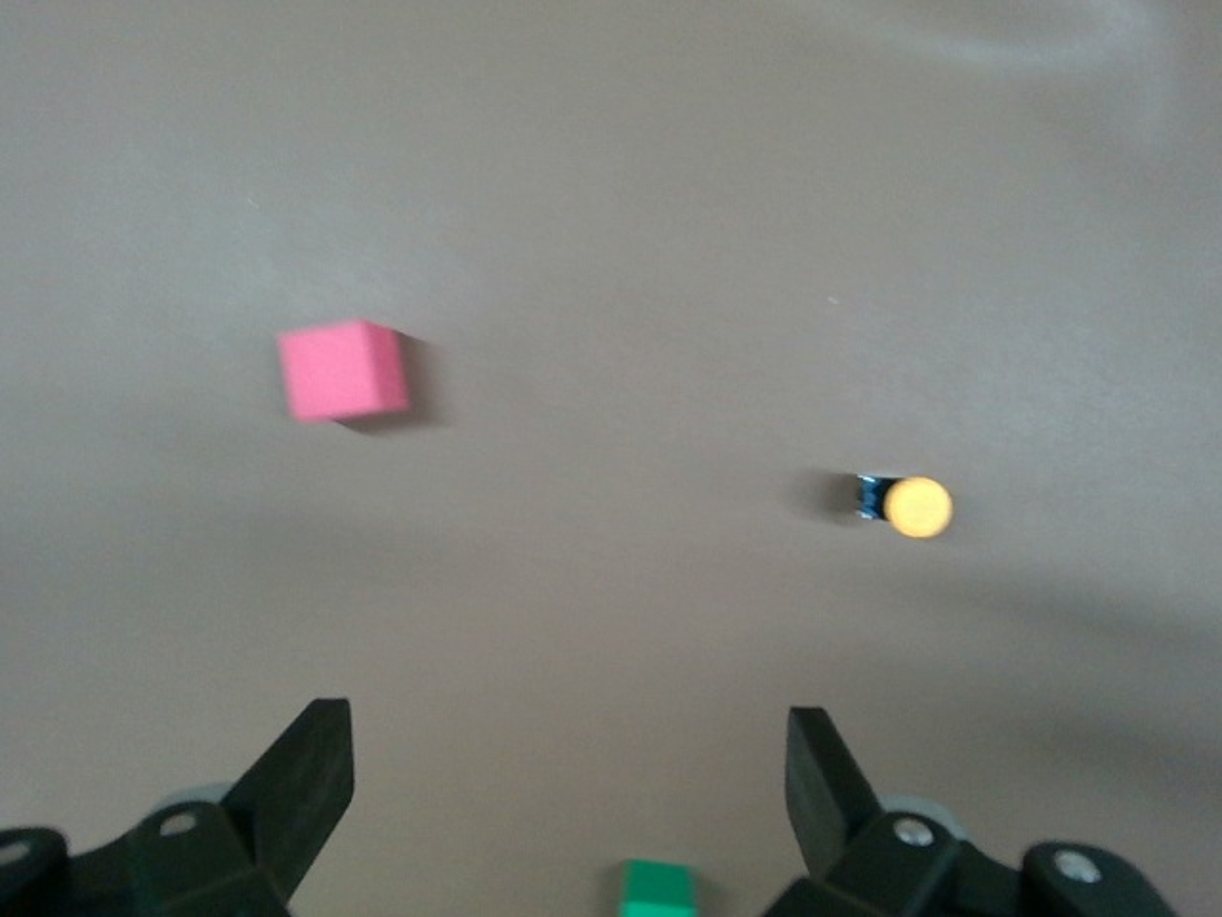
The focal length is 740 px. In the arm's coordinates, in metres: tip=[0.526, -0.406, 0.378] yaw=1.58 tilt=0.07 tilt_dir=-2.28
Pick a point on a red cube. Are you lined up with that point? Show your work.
Red cube: at (346, 369)
Spot straight below the gripper: (630, 527)
Gap right in the picture ≈ -0.186 m
Gap up in the picture ≈ 0.115 m
Picture right, in the arm's axes = (cos(yaw), sin(yaw)) = (cos(1.58), sin(1.58)) = (-0.009, 1.000)
Picture up, in the arm's axes = (-sin(yaw), cos(yaw)) = (-1.000, -0.009)
Move = gap right * picture right + gap up * picture up = -0.186 * (-0.009, 1.000) + 0.115 * (-1.000, -0.009) = (-0.113, -0.187) m
Target = tip + move = (0.526, -0.406) + (-0.113, -0.187) = (0.413, -0.593) m
Distance to move = sqrt((-0.113)^2 + (-0.187)^2) = 0.218 m
Lined up (within 0.02 m)? 0.218 >= 0.02, so no
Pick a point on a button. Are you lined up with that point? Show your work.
Button: at (907, 505)
Spot straight below the gripper: (630, 527)
Gap right in the picture ≈ 0.176 m
Gap up in the picture ≈ 0.022 m
Picture right, in the arm's axes = (cos(yaw), sin(yaw)) = (cos(1.58), sin(1.58)) = (-0.009, 1.000)
Picture up, in the arm's axes = (-sin(yaw), cos(yaw)) = (-1.000, -0.009)
Move = gap right * picture right + gap up * picture up = 0.176 * (-0.009, 1.000) + 0.022 * (-1.000, -0.009) = (-0.024, 0.176) m
Target = tip + move = (0.526, -0.406) + (-0.024, 0.176) = (0.502, -0.230) m
Distance to move = sqrt((-0.024)^2 + 0.176^2) = 0.178 m
Lined up (within 0.02 m)? 0.178 >= 0.02, so no
